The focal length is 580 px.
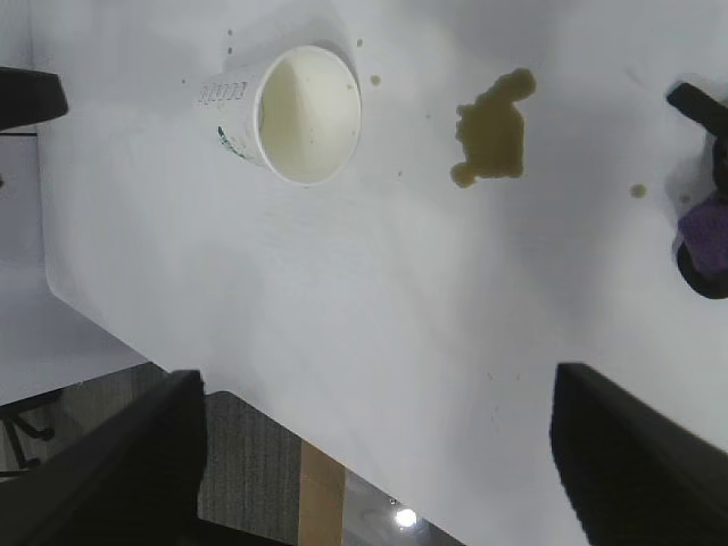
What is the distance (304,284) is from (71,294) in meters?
0.422

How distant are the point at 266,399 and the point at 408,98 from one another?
275 mm

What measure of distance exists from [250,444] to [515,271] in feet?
5.838

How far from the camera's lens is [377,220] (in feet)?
1.319

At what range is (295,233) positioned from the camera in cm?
45.5

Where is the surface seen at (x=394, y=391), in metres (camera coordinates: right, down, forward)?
(0.018, 0.091, 0.405)

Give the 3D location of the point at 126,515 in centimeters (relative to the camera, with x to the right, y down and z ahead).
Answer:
(-3.5, 3.8, 8.7)

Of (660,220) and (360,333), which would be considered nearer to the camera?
(660,220)

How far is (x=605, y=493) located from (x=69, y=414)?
316.2cm

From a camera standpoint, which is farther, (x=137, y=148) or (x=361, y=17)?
(x=137, y=148)

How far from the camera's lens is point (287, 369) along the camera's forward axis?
47.3 centimetres

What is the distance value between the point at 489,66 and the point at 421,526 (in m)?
0.300

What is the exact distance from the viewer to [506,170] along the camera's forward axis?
0.336m

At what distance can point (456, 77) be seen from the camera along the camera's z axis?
0.351m

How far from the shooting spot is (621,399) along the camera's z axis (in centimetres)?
10.1

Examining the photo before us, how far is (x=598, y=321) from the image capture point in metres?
0.310

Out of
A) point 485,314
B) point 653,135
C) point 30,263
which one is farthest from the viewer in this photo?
point 30,263

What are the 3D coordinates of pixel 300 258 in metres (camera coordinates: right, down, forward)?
(-0.052, -0.001, 0.453)

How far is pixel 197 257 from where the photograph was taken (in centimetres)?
54.1

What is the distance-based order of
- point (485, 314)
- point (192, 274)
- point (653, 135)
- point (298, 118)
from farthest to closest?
point (192, 274) → point (298, 118) → point (485, 314) → point (653, 135)

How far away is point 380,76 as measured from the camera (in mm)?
390

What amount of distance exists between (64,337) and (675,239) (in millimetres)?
860

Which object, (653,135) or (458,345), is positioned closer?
(653,135)
